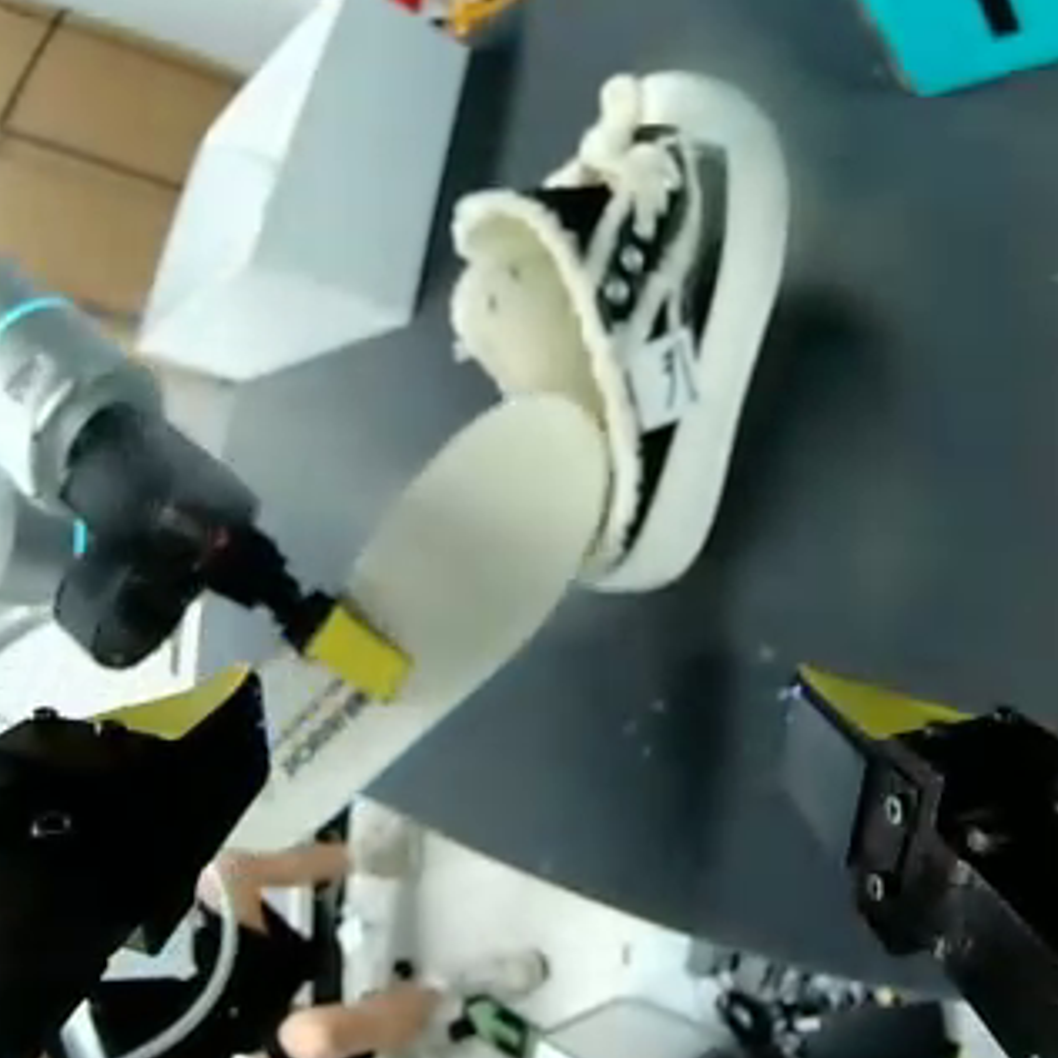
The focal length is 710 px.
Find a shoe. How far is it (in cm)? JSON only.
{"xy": [614, 292], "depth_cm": 26.6}
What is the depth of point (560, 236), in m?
0.251
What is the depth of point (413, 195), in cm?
55.7
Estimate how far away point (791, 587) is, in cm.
27.3
